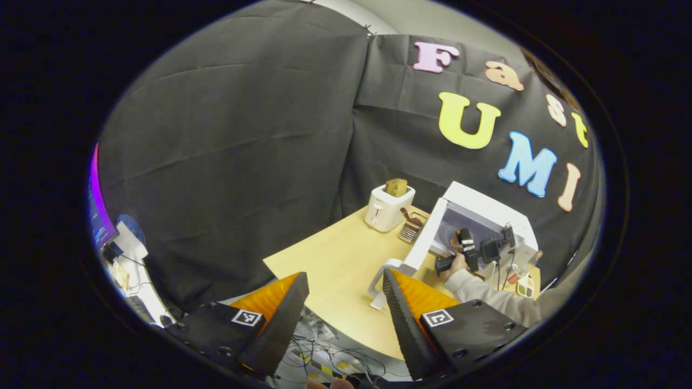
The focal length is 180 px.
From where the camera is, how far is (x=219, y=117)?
0.47 m

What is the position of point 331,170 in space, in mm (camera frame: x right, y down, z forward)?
(-95, -196, 1080)

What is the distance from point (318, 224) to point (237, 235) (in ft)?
1.94

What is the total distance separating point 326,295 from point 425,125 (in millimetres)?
1011

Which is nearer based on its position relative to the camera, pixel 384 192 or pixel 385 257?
pixel 385 257

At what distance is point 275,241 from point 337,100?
103.6cm

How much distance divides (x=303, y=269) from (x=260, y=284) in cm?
86.6

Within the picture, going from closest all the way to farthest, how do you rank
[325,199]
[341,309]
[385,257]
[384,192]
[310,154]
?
[341,309] → [385,257] → [384,192] → [310,154] → [325,199]

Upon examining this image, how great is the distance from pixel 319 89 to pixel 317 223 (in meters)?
0.98

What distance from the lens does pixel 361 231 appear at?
727 millimetres

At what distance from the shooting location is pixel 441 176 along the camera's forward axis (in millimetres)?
869

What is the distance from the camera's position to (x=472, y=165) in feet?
2.46

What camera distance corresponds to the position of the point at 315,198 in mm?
1087

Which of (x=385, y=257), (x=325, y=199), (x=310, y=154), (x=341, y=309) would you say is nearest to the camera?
(x=341, y=309)

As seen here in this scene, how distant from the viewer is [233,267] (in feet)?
2.65

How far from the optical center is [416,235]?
64.4 centimetres

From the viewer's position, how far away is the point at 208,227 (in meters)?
0.63

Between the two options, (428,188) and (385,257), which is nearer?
(385,257)

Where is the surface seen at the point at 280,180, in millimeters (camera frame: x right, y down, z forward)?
(-340, -106, 843)

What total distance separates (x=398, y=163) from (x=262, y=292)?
1.01 m

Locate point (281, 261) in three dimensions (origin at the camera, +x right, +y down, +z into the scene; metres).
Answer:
(-0.222, 0.248, 0.526)

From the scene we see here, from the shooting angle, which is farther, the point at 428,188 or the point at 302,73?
the point at 428,188

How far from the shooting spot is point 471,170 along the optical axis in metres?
0.76
